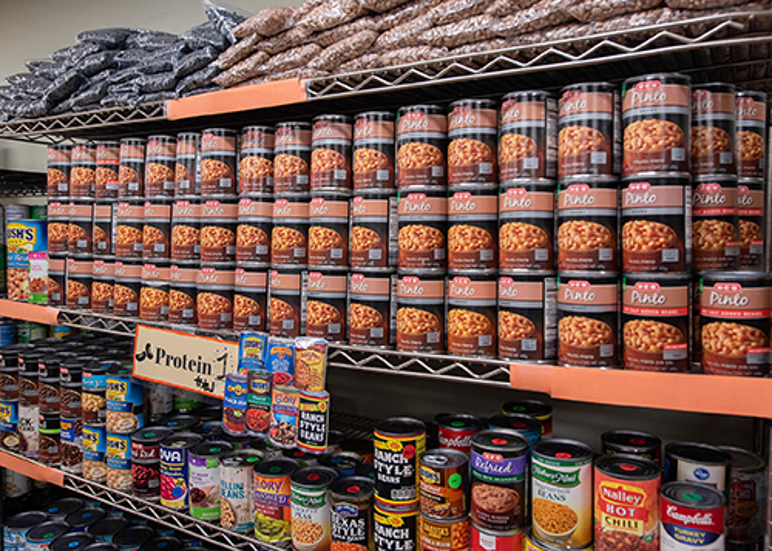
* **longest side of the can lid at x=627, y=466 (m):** 0.08
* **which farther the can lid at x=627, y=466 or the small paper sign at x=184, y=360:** small paper sign
